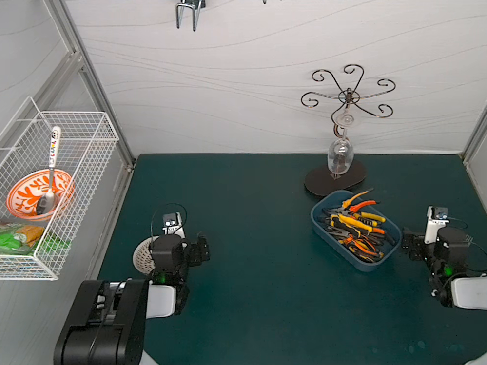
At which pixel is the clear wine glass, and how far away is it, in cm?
(340, 155), 100.9 cm
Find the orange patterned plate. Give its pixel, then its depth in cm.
(23, 196), 68.5 cm
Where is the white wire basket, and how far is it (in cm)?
(23, 207), 67.7 cm
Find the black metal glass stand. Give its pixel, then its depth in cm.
(320, 183), 115.2 cm
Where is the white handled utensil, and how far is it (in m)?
(51, 196), 0.684 m
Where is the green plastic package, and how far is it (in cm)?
(29, 239), 57.0 cm
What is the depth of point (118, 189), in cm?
120.9
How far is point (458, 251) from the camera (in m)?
0.74
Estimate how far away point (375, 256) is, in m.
0.94
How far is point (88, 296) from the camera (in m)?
0.50
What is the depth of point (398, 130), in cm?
121.3
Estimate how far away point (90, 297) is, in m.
0.50
